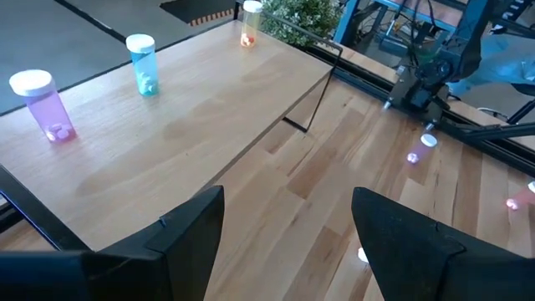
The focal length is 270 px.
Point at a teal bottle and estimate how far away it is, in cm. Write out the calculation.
Location: (143, 62)
Edges: (139, 33), (145, 95)
Apparent size = √((145 - 139)² + (95 - 33)²) = 62 px
True size ≈ 6.6 cm
Distance = focal length · true size / apparent size = 270 · 6.6 / 62 = 28.7 cm
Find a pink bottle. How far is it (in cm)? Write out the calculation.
Location: (42, 105)
Edges: (26, 70), (61, 140)
Apparent size = √((61 - 26)² + (140 - 70)²) = 78 px
True size ≈ 6.5 cm
Distance = focal length · true size / apparent size = 270 · 6.5 / 78 = 22.5 cm
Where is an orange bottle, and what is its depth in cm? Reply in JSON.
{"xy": [249, 20], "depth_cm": 39.9}
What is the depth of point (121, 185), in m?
0.23
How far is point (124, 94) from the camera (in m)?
0.30
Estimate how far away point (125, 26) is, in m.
2.35
